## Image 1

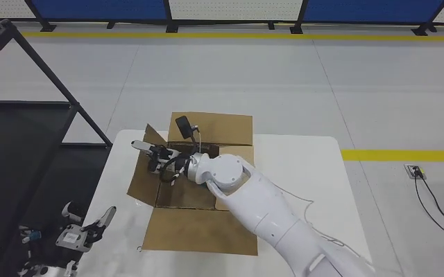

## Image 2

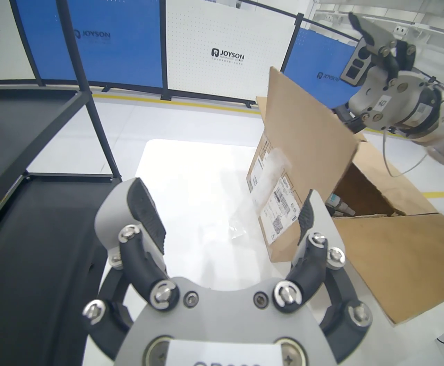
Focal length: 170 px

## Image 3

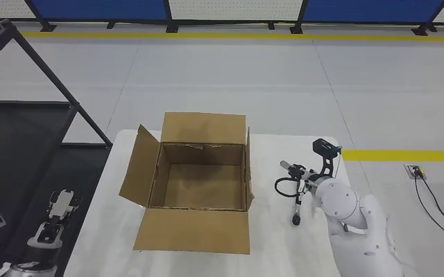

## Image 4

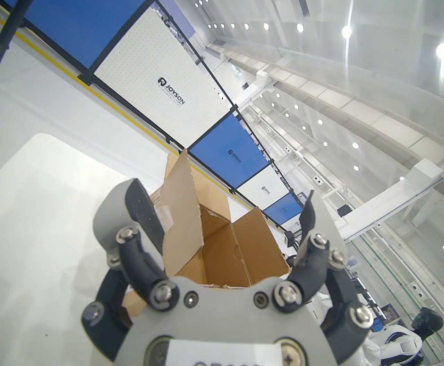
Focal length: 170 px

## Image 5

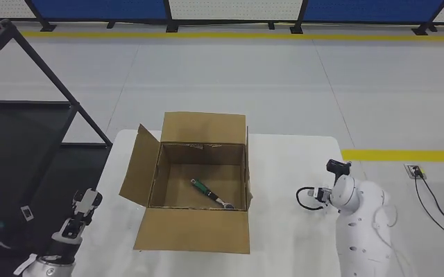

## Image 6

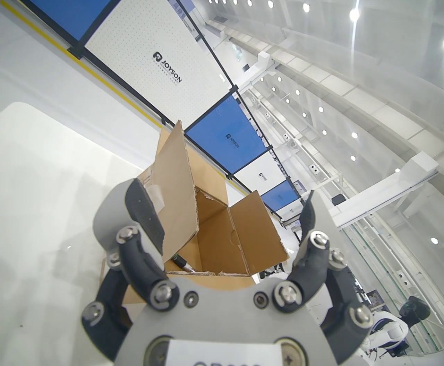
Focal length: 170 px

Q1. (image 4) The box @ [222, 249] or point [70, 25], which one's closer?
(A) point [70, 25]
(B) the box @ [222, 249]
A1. (B)

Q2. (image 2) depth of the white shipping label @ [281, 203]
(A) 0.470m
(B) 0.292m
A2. (B)

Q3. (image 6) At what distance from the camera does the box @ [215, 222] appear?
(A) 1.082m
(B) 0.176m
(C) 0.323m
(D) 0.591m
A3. (D)

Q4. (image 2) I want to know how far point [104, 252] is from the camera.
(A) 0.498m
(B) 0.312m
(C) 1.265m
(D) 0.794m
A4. (A)

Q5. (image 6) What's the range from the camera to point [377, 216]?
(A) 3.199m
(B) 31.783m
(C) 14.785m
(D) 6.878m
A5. (D)

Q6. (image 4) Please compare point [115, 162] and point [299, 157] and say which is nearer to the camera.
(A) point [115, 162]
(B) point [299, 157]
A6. (A)

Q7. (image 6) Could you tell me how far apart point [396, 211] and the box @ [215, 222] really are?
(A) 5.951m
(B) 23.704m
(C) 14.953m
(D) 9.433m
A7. (D)

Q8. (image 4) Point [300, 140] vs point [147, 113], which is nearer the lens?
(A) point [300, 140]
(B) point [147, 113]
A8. (B)

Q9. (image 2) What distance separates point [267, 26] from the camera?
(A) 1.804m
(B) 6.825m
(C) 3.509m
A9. (A)

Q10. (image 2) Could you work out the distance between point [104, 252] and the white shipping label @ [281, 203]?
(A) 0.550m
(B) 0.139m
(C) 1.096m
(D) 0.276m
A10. (A)

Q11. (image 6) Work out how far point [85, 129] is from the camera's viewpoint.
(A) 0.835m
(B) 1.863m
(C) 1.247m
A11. (C)

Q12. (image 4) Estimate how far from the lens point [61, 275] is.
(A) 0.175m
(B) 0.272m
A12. (B)

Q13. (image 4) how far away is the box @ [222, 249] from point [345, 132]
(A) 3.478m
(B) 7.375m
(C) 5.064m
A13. (B)

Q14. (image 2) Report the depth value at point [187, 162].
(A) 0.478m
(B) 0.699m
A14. (A)

